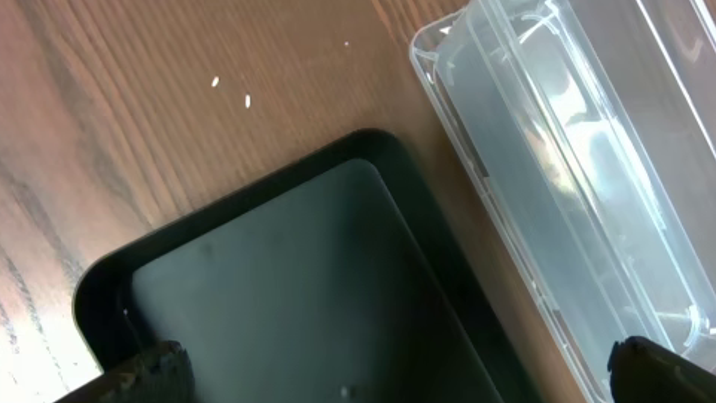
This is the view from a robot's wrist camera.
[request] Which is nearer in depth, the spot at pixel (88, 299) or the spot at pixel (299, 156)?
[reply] the spot at pixel (88, 299)
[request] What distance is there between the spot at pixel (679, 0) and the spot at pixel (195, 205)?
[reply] 317 mm
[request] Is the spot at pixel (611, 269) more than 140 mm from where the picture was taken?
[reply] yep
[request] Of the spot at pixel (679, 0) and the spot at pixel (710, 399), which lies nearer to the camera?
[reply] the spot at pixel (710, 399)
